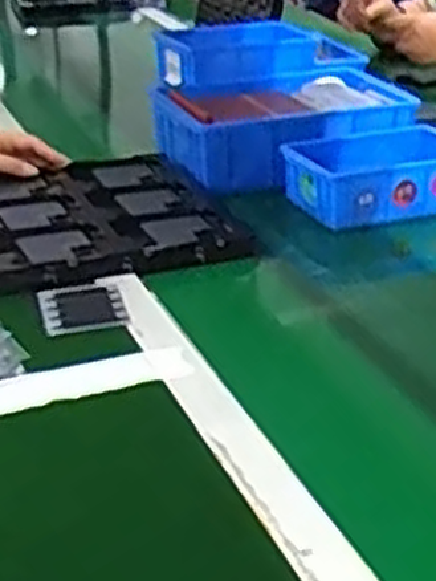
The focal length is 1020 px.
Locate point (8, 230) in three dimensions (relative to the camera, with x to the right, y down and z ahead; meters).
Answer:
(-0.210, -0.058, 1.074)

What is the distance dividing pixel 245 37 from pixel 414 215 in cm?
42.0

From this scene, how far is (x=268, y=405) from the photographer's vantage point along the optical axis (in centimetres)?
93.4

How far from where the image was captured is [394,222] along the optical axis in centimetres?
113.7

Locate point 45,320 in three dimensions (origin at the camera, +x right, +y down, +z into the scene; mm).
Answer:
(-147, 27, 902)

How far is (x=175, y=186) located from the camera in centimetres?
120.6

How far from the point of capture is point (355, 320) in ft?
2.942

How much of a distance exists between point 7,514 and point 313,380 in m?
0.355

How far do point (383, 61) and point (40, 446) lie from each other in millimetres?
1172

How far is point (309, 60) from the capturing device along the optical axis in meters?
1.429

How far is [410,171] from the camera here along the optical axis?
3.697 ft

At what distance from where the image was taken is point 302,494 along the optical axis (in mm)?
671

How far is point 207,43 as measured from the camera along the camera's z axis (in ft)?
4.601

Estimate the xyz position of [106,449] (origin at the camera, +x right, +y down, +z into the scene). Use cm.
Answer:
(-7.8, 11.1, 71.6)

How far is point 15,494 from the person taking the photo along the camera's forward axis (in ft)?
2.214

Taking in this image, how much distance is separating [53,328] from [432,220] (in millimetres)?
474

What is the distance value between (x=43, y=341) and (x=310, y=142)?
47.5cm
